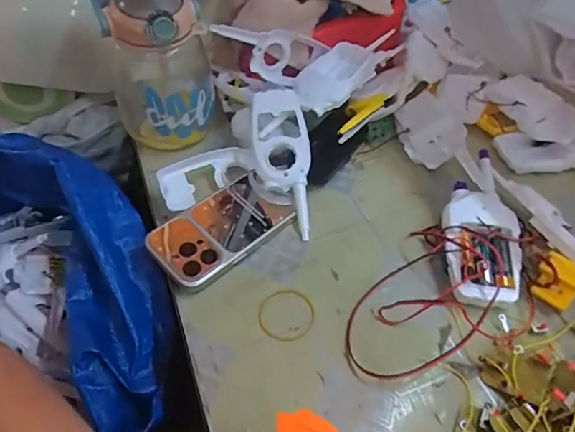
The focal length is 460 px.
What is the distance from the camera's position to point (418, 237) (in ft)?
1.449

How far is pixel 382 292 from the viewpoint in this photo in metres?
0.402

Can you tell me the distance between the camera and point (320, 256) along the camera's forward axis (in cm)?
43.3

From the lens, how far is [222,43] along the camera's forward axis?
57.4 cm

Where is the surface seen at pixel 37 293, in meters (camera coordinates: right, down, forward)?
(-0.260, 0.080, 0.478)

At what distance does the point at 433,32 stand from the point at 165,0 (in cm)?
31.2

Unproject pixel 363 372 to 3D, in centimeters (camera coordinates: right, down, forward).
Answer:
(5.8, 12.1, 35.4)

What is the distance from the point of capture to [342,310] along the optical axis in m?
0.394

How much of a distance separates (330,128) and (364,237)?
0.504 ft

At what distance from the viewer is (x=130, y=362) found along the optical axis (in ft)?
1.330

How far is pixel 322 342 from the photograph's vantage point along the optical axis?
37.6 centimetres

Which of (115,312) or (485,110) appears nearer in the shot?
(115,312)

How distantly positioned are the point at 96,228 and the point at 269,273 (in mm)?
171

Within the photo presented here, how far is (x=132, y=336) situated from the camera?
408mm

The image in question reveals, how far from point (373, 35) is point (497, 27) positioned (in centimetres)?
13.9

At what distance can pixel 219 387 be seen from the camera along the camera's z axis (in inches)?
13.96

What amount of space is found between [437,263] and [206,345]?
8.66 inches

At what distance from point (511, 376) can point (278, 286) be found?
0.643 feet

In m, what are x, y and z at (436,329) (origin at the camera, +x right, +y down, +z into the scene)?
(0.123, 0.094, 0.378)

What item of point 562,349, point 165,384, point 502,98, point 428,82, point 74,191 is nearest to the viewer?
point 562,349

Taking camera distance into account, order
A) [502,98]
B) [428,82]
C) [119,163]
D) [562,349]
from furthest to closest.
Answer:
[119,163] > [428,82] > [502,98] > [562,349]

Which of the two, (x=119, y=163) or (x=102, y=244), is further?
(x=119, y=163)

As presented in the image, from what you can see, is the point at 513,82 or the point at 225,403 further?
the point at 513,82
